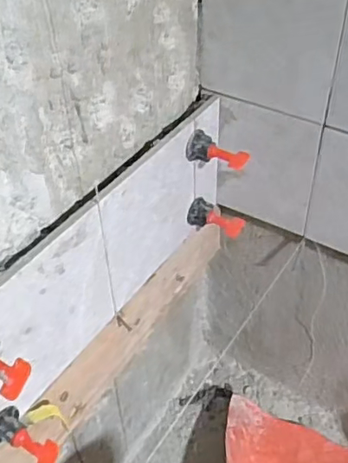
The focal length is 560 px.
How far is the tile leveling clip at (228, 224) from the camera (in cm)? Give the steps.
Edges: (189, 207), (240, 234)
True span ≈ 6.5 cm
Span in pixels = √((240 - 189)² + (234 - 207)²) = 58 px
Distance from the camera = focal length · true span / span in pixels = 560 · 6.5 / 58 = 62.8 cm
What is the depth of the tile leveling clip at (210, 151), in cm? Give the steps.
Edges: (187, 141), (242, 168)
True span ≈ 6.2 cm
Span in pixels = √((242 - 187)² + (168 - 141)²) = 61 px
Distance from the camera = focal length · true span / span in pixels = 560 · 6.2 / 61 = 56.9 cm
